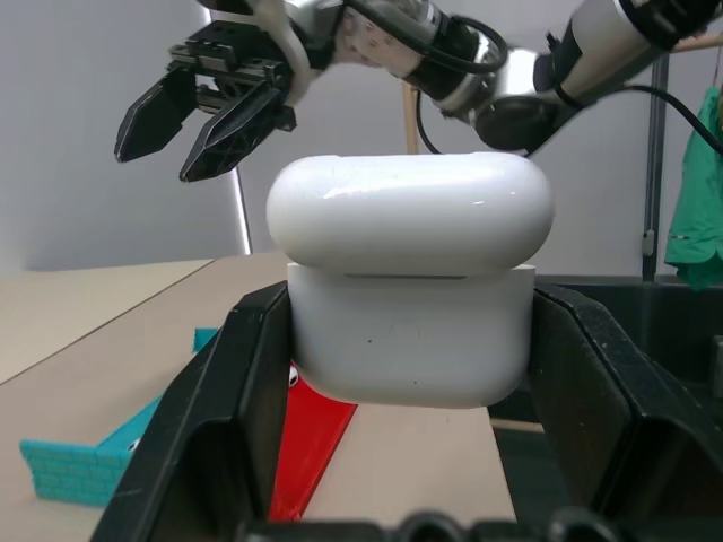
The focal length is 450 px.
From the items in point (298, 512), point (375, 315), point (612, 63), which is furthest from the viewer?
point (612, 63)

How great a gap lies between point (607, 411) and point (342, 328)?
0.155ft

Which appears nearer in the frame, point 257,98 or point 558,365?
point 558,365

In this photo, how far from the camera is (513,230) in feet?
0.24

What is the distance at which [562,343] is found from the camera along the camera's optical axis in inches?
2.99

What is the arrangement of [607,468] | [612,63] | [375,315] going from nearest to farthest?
[607,468]
[375,315]
[612,63]

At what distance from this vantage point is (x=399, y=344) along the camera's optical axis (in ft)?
0.29

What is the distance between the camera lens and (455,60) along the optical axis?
31.5cm

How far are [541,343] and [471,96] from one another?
29.8cm

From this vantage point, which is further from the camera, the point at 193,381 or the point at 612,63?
the point at 612,63

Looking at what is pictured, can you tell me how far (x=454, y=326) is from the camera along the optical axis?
0.280 ft

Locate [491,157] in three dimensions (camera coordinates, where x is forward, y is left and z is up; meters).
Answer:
(0.076, -0.022, 0.020)

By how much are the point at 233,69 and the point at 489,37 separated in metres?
0.19

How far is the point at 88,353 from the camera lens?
0.40 metres

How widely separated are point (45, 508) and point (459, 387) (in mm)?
226

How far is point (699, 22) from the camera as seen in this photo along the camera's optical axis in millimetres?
256

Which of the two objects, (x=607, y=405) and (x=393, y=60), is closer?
(x=607, y=405)

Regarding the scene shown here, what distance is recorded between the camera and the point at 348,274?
8.5cm

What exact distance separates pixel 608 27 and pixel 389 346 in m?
0.30

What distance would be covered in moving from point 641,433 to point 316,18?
0.28 m

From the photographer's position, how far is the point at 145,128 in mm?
230

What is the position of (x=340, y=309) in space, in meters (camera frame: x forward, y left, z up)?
(0.088, 0.004, -0.007)

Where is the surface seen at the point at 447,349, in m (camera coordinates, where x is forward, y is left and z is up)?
(0.086, -0.016, -0.015)
